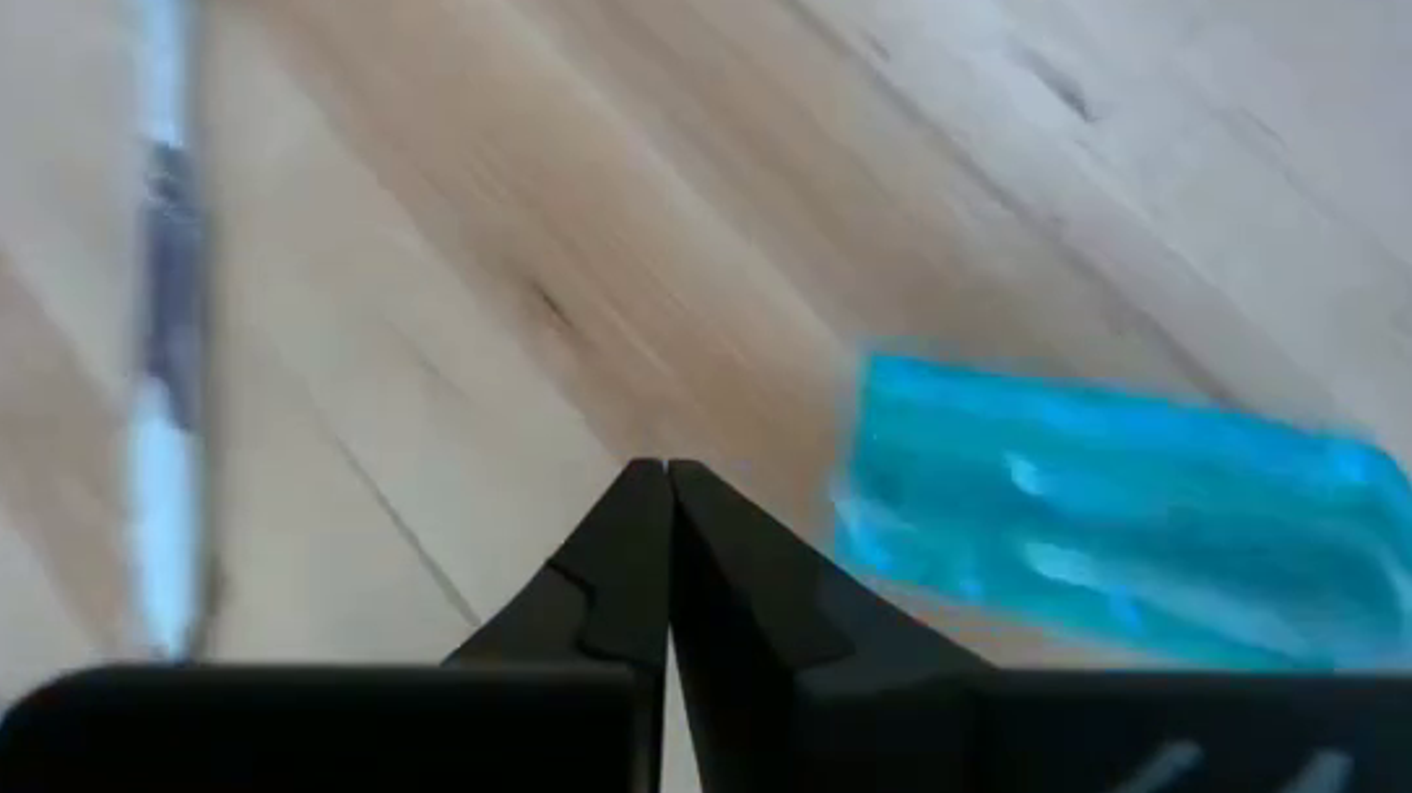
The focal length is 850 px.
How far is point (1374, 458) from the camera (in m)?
0.115
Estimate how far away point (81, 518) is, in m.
0.204
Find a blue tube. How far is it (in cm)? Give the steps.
Position in the image: (1106, 516)
Opposite edges: (1112, 641), (1155, 395)
Span in pixels = √((1155 − 1112)² + (641 − 395)²) = 250 px
Real span ≈ 3.7 cm
Distance from the camera = focal length × real span ÷ span in pixels = 850 × 3.7 ÷ 250 = 12.6 cm
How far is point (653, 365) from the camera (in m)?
0.152
